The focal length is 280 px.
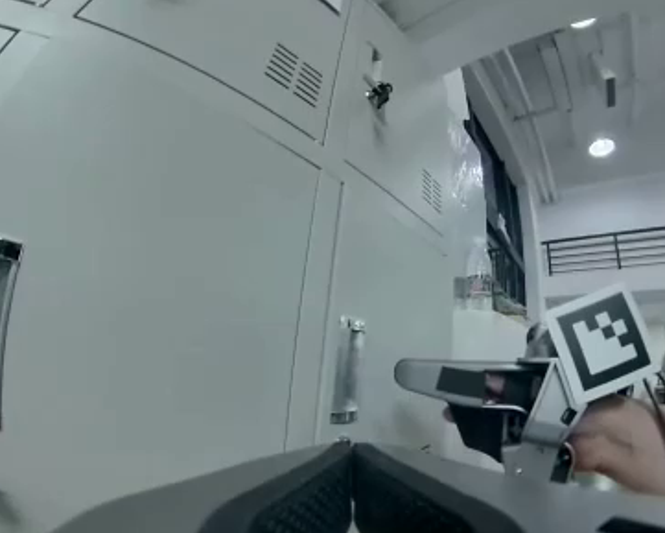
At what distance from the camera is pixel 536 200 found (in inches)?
224.76

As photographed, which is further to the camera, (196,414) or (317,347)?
(317,347)

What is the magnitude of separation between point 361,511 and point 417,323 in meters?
0.315

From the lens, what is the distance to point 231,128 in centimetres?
22.5

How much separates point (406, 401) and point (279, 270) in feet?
0.806

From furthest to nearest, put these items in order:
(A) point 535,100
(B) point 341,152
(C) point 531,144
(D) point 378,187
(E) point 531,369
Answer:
1. (C) point 531,144
2. (A) point 535,100
3. (D) point 378,187
4. (B) point 341,152
5. (E) point 531,369

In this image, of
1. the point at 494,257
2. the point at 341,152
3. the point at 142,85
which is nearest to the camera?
the point at 142,85

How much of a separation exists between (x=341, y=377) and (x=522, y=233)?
610.9 cm

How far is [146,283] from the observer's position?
16.5cm

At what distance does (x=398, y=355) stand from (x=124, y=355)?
0.293 metres

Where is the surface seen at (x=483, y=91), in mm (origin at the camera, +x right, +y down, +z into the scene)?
(2157, -2658, 3537)

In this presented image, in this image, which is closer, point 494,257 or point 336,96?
point 336,96

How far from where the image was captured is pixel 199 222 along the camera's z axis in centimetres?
19.7

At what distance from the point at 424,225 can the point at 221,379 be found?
362mm

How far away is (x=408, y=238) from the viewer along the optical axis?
388 millimetres

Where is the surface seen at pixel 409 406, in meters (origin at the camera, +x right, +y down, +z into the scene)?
(0.105, 0.189, 0.339)

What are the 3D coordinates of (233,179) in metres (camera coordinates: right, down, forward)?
(-0.080, -0.071, 0.221)

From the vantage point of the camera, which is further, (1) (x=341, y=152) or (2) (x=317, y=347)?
(1) (x=341, y=152)

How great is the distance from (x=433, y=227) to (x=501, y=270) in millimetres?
3772

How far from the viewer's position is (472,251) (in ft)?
2.316

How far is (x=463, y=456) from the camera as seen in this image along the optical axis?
15.75 inches

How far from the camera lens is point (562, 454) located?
0.133 meters

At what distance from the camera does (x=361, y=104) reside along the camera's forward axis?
364 millimetres
